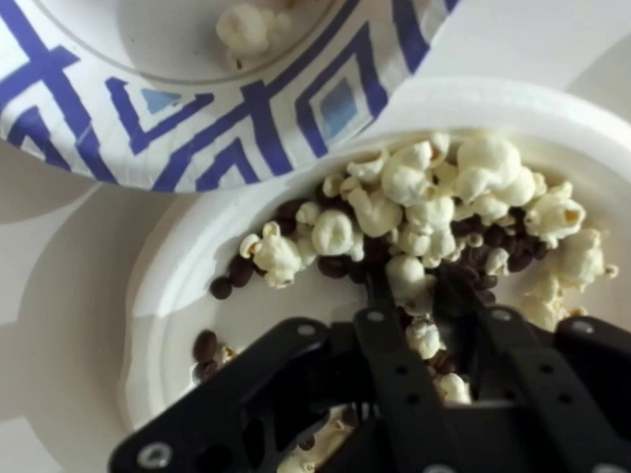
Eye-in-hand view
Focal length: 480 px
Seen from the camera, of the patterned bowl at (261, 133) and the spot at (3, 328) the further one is the spot at (3, 328).
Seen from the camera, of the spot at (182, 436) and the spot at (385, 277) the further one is the spot at (385, 277).
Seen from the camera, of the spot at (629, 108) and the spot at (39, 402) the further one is the spot at (39, 402).
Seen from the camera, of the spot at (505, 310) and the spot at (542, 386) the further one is the spot at (505, 310).
